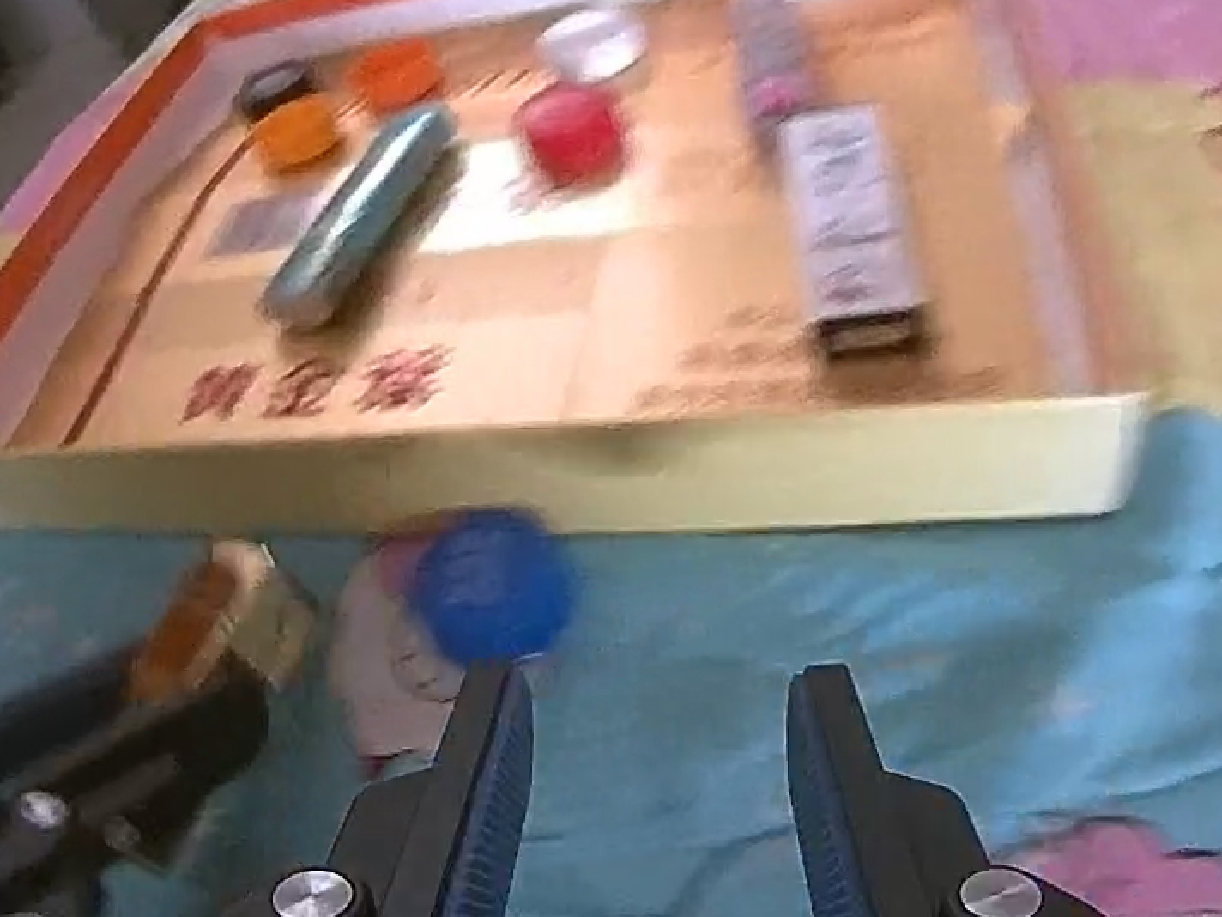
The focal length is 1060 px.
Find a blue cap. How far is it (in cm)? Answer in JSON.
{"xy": [491, 588], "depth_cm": 18.8}
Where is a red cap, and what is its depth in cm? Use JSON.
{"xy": [577, 138], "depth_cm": 28.2}
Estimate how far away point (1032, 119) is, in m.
0.246
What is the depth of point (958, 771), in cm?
16.0
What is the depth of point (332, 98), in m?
0.357
